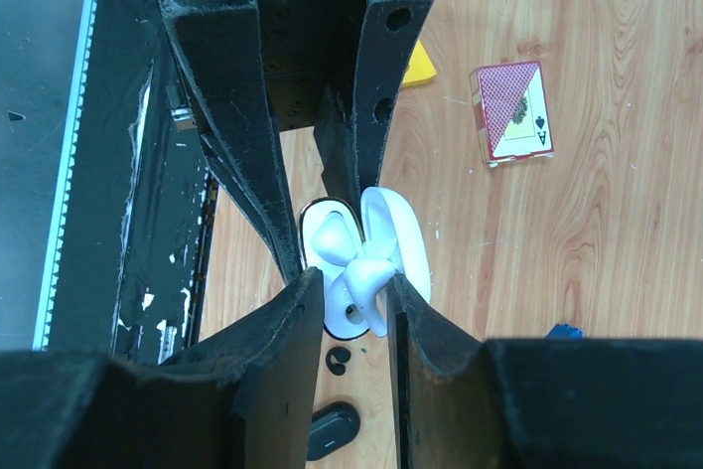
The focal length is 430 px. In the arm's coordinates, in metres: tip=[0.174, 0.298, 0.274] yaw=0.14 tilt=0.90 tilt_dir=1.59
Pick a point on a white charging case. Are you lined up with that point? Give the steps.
White charging case: at (358, 255)
Where the gripper would land if it went straight down: (326, 252)
Error right in the picture ≈ 0.001 m
Error up in the picture ≈ 0.009 m
Picture right, in the arm's axes = (cos(yaw), sin(yaw)) = (cos(0.14), sin(0.14)) = (0.990, 0.140)
Picture up, in the arm's axes = (-sin(yaw), cos(yaw)) = (-0.140, 0.990)
Move = error right · picture right + error up · picture up = 0.001 · (0.990, 0.140) + 0.009 · (-0.140, 0.990) = (0.000, 0.009) m
New position = tip + move = (0.174, 0.298) + (0.000, 0.009) = (0.174, 0.307) m
Distance to move = √(0.000² + 0.009²) = 0.009 m
Lined up (within 0.02 m)? 0.009 < 0.02, so yes
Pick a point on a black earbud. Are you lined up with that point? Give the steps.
Black earbud: at (339, 352)
Where the gripper would land if it went straight down: (326, 252)
Error right in the picture ≈ 0.011 m
Error up in the picture ≈ -0.093 m
Picture right, in the arm's axes = (cos(yaw), sin(yaw)) = (cos(0.14), sin(0.14)) = (0.990, 0.140)
Picture up, in the arm's axes = (-sin(yaw), cos(yaw)) = (-0.140, 0.990)
Move = error right · picture right + error up · picture up = 0.011 · (0.990, 0.140) + (-0.093) · (-0.140, 0.990) = (0.024, -0.091) m
New position = tip + move = (0.174, 0.298) + (0.024, -0.091) = (0.198, 0.207) m
Distance to move = √(0.024² + (-0.091)²) = 0.094 m
Lined up (within 0.02 m)? 0.094 ≥ 0.02, so no
